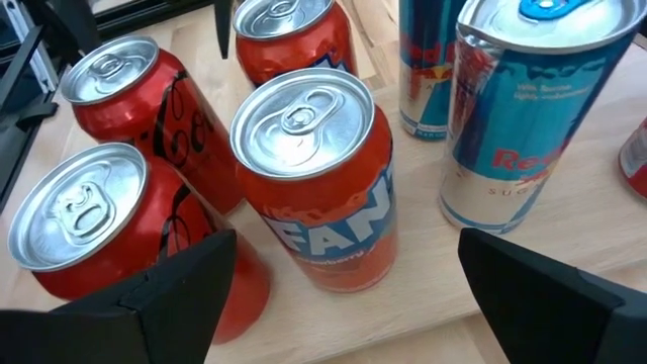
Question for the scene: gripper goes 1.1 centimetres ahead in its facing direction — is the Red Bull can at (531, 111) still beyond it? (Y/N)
Y
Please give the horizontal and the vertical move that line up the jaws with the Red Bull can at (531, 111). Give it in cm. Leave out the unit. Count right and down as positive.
(6.5, -3.9)
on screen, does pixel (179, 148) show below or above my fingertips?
above
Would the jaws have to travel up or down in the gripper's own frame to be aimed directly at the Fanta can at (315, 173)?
up
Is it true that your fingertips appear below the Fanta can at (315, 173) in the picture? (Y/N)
Y
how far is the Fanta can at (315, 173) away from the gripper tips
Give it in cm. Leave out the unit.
2.5
